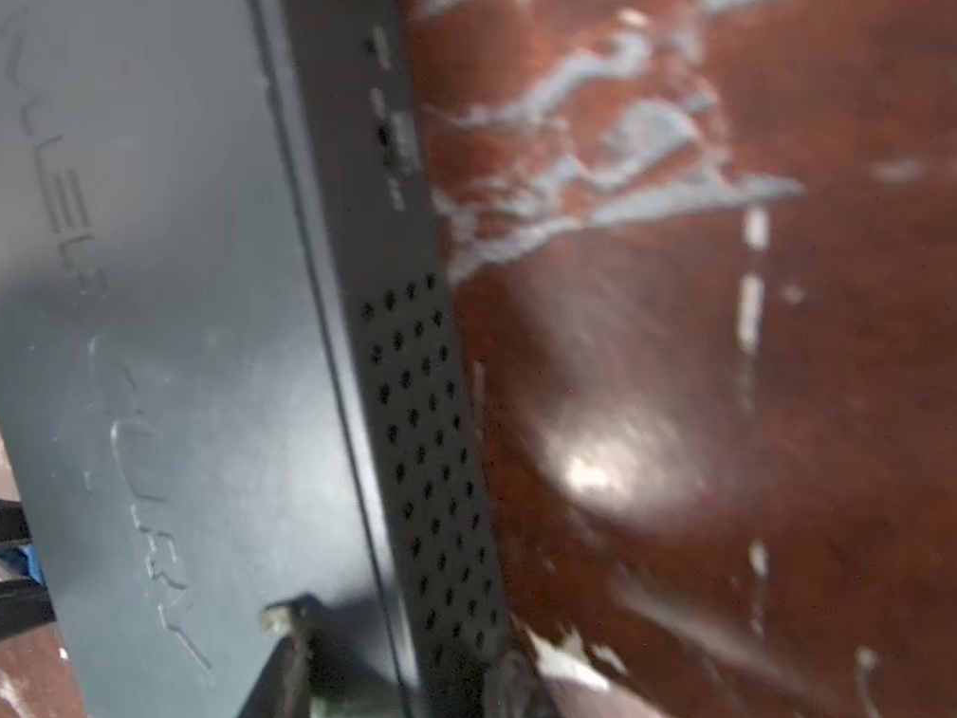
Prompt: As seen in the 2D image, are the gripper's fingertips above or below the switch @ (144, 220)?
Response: below

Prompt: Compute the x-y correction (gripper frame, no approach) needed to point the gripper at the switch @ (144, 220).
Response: 34 mm left, 56 mm up

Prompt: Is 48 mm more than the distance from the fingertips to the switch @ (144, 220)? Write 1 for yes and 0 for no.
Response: 0

